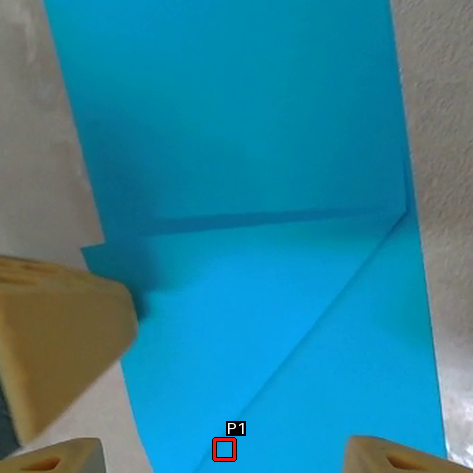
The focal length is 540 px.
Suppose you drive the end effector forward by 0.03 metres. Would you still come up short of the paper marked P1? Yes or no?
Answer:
yes
